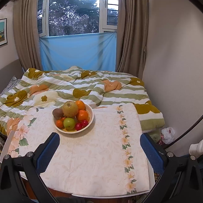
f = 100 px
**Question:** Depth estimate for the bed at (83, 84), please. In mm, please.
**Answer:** about 1084 mm

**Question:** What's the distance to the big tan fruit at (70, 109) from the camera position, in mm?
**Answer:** about 376 mm

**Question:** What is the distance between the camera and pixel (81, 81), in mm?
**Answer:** about 1150 mm

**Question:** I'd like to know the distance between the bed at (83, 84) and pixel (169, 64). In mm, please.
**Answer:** about 969 mm

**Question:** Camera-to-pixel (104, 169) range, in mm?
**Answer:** about 281 mm

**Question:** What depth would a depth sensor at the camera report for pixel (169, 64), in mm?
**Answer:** about 719 mm

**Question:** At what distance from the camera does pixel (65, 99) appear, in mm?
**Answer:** about 872 mm

